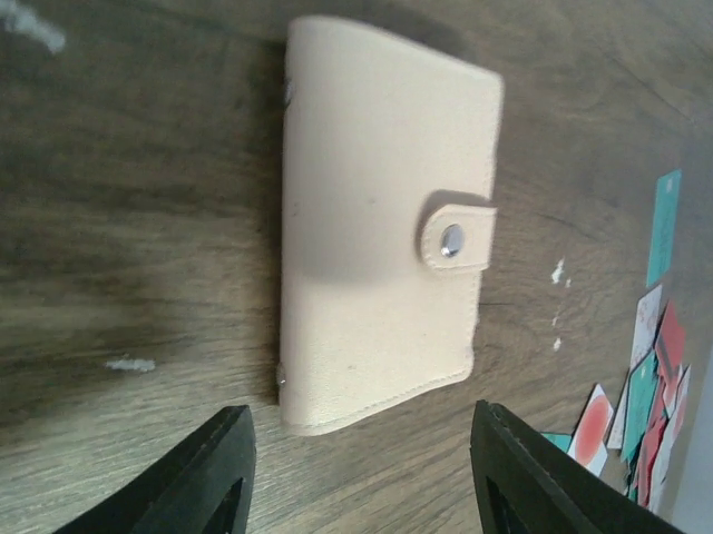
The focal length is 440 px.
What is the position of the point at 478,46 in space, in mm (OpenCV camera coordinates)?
(43, -83, 159)

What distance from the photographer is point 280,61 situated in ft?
0.360

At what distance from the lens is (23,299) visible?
3.31 inches

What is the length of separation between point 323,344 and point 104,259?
0.055 m

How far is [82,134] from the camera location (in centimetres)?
8.5

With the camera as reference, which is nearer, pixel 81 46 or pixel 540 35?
pixel 81 46

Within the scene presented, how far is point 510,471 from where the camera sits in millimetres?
73

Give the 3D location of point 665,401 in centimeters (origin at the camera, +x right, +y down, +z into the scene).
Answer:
(32.2, 13.8, 45.6)

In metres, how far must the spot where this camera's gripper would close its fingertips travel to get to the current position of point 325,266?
0.042

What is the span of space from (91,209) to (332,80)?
0.198 ft

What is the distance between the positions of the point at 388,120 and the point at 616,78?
19.8 cm

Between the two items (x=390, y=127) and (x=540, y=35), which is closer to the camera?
(x=390, y=127)

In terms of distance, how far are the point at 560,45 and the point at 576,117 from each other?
3.8 centimetres

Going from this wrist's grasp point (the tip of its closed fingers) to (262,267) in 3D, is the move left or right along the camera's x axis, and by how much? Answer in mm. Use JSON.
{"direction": "left", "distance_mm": 27}

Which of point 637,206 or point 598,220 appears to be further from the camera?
point 637,206

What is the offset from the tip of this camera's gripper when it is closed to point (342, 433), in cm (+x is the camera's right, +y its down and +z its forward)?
(-0.7, 2.1, 5.4)

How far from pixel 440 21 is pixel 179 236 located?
0.110 meters

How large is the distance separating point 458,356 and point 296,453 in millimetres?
64

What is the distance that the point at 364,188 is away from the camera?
0.376 ft

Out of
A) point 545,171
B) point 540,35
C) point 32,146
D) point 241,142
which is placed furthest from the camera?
point 545,171

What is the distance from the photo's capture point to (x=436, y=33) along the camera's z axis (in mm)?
144

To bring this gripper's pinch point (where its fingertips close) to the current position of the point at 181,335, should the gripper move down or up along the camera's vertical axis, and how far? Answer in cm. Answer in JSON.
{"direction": "up", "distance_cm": 1.9}

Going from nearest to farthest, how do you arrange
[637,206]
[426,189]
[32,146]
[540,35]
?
[32,146], [426,189], [540,35], [637,206]

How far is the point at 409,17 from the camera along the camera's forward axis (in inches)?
5.32

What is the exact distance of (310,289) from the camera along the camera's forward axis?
0.370ft

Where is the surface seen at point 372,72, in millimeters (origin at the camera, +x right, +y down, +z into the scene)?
(3, -50, 109)

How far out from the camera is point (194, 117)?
99 millimetres
